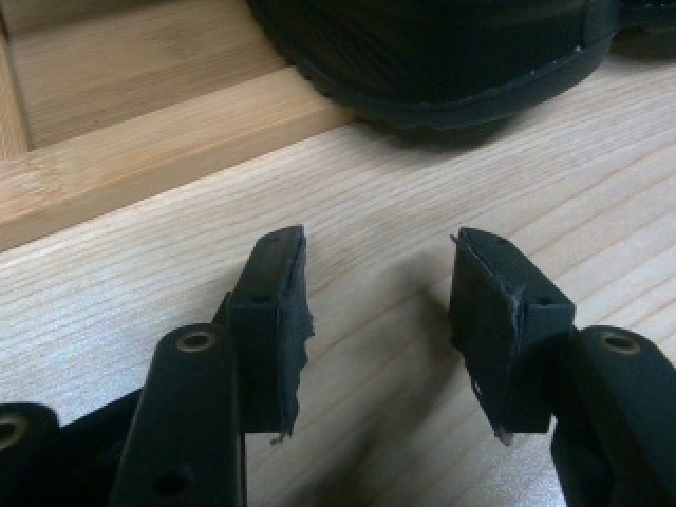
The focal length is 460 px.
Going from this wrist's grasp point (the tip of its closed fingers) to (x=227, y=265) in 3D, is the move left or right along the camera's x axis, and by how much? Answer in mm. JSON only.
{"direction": "left", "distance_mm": 38}

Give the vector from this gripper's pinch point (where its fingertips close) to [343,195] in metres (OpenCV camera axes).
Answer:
(-0.008, -0.024, 0.014)

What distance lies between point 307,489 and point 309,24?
11.1cm

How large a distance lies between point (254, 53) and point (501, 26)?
0.270 ft

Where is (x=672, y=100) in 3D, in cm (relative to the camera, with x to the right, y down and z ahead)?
(11.0, -5.0, 14.9)

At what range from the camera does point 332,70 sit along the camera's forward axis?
0.119 meters

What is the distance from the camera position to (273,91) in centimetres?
13.2

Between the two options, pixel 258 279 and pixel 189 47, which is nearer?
pixel 258 279

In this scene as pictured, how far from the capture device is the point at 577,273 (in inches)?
4.59

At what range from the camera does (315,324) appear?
0.109m

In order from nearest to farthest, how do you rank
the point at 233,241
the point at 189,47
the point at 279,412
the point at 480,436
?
1. the point at 279,412
2. the point at 480,436
3. the point at 233,241
4. the point at 189,47

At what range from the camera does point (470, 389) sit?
102mm

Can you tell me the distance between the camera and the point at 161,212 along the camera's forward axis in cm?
12.4

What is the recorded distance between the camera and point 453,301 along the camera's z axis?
0.097 m

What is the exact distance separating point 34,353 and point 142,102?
7.6 centimetres

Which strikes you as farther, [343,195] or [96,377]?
[343,195]

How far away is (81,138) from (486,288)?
0.110 metres

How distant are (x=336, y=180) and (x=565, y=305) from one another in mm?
76

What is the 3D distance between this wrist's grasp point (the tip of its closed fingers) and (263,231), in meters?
0.033

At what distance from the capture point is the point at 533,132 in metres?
0.141

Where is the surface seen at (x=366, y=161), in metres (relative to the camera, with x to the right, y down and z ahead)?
(0.008, -0.027, 0.134)

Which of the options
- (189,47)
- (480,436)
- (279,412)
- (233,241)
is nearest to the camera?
(279,412)

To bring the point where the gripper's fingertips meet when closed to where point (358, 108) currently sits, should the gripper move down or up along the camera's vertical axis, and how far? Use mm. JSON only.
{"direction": "up", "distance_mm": 45}

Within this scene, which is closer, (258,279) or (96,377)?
(258,279)

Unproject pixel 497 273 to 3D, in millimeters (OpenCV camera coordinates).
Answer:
(27, 3, 77)

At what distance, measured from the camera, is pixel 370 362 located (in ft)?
0.342

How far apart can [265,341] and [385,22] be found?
0.074m
